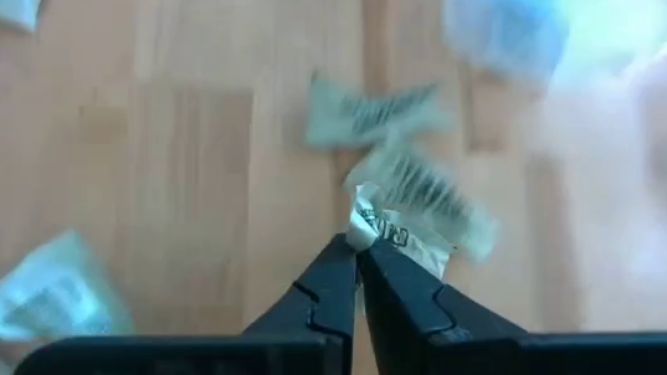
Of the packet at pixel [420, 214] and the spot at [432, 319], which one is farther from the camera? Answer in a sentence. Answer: Depth comparison of the spot at [432, 319] and the packet at pixel [420, 214]: the farther is the packet at pixel [420, 214].
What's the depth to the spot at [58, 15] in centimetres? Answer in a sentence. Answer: The camera is separated from the spot at [58, 15] by 14.4 centimetres.
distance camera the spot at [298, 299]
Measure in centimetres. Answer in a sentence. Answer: As far as I can tell, the spot at [298, 299] is 6.9 centimetres from the camera.
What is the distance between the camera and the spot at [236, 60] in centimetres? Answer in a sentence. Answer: As far as I can tell, the spot at [236, 60] is 15.4 centimetres from the camera.
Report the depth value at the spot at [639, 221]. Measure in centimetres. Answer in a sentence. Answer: The camera depth at the spot at [639, 221] is 17.4 centimetres.
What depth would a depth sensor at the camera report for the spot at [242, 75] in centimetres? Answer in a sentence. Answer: From where the picture was taken, the spot at [242, 75] is about 15.3 centimetres away.
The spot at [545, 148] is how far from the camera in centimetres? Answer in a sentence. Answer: The spot at [545, 148] sits 17.3 centimetres from the camera.
